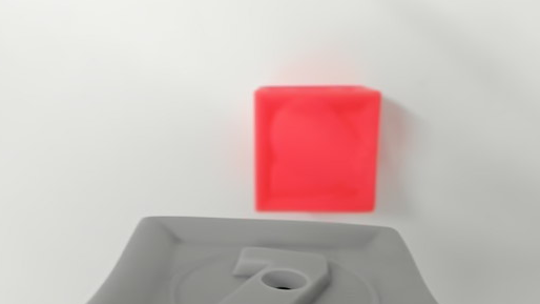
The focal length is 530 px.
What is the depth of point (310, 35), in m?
0.267
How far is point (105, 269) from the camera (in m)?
0.302
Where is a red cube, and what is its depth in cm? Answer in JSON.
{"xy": [316, 133], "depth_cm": 23.1}
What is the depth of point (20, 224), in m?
0.295
